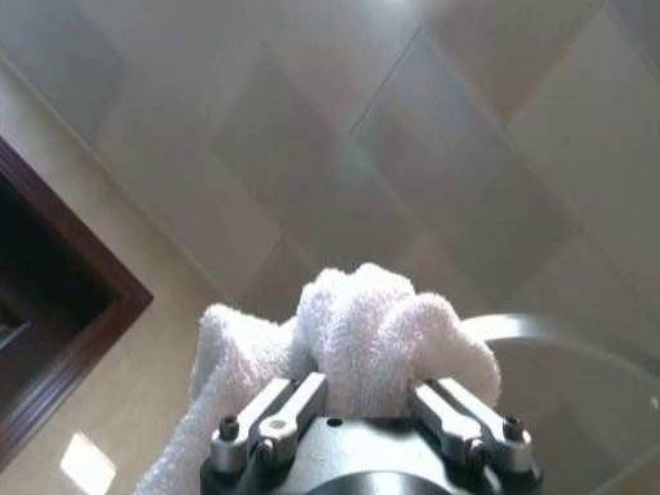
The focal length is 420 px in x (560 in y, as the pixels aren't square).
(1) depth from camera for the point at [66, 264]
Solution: 112.1 centimetres
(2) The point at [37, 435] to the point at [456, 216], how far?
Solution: 106.0 centimetres
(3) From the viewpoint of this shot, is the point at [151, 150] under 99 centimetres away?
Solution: no
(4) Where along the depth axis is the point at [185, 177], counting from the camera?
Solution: 130.3 centimetres
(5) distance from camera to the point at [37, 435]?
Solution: 85.5 centimetres
